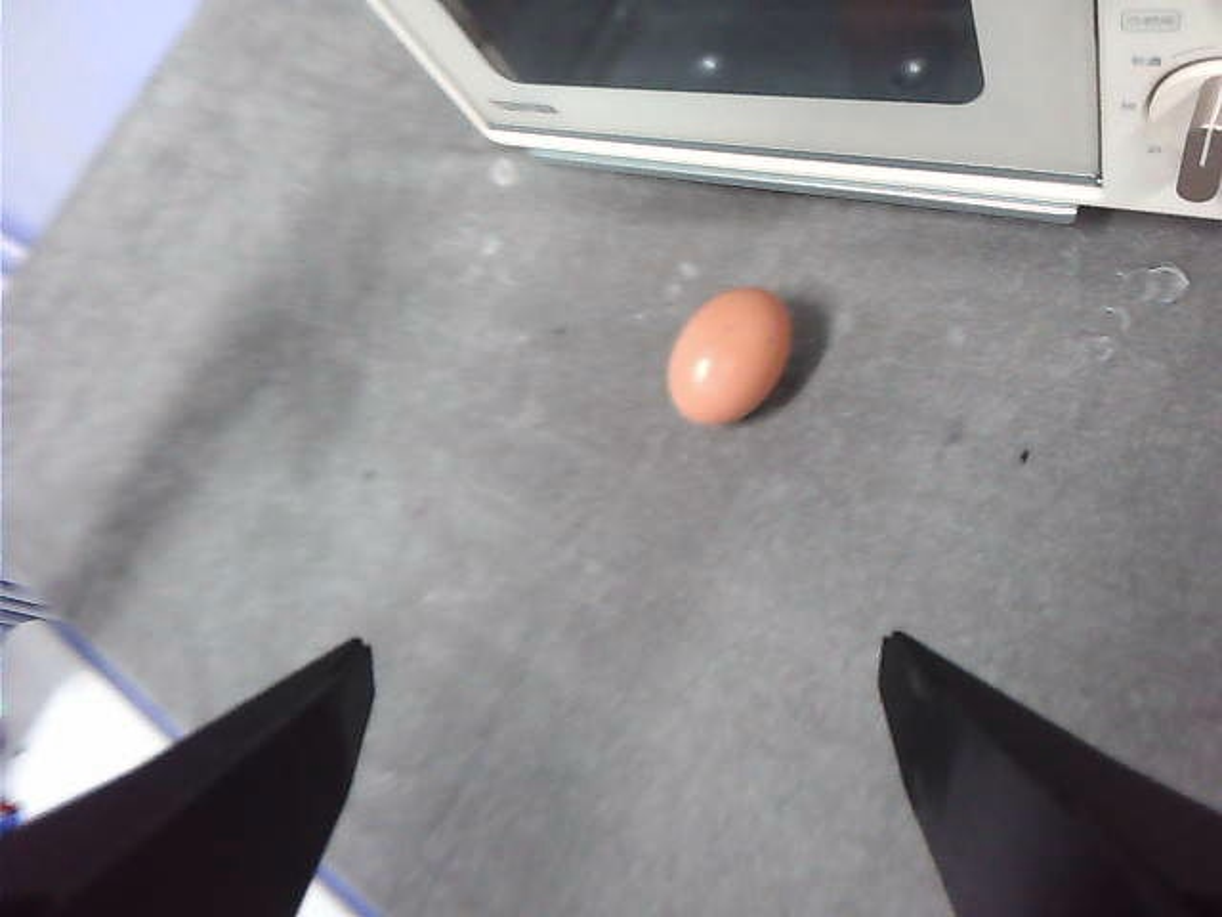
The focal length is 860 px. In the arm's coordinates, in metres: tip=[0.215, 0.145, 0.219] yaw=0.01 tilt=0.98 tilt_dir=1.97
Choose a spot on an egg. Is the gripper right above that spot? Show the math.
Egg: at (732, 348)
Spot straight below the gripper: (922, 814)
Offset right in the picture: about -0.035 m
Offset up in the picture: about 0.159 m
Picture right, in the arm's axes = (cos(yaw), sin(yaw)) = (cos(0.01), sin(0.01)) = (1.000, 0.010)
Picture up, in the arm's axes = (-sin(yaw), cos(yaw)) = (-0.010, 1.000)
Move = offset right * picture right + offset up * picture up = -0.035 * (1.000, 0.010) + 0.159 * (-0.010, 1.000) = (-0.037, 0.159) m
Goal = tip + move = (0.215, 0.145) + (-0.037, 0.159) = (0.178, 0.304) m
Distance to move = sqrt((-0.037)^2 + 0.159^2) = 0.163 m
Lined up (within 0.02 m)? 0.163 >= 0.02, so no
